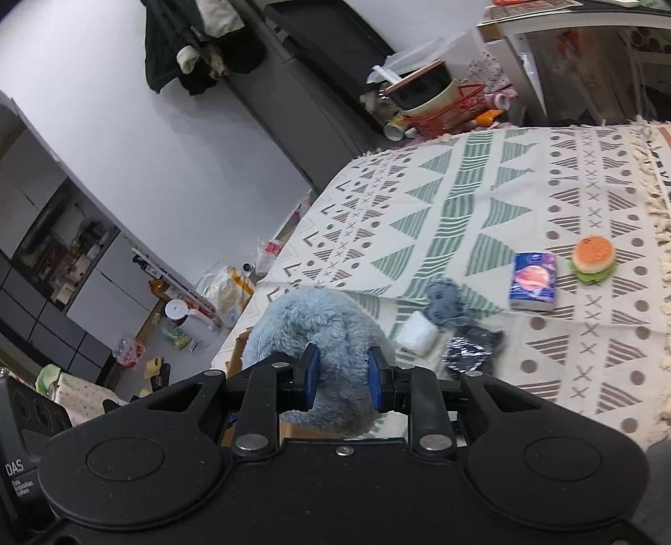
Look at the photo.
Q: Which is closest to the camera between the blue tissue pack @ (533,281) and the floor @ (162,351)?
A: blue tissue pack
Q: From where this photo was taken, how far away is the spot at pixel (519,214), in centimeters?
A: 37.2
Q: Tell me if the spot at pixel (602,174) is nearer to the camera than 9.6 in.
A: Nope
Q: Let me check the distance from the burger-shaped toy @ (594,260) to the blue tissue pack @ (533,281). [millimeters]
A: 76
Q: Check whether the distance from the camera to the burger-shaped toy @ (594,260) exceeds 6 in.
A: Yep
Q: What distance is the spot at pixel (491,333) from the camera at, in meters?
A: 0.288
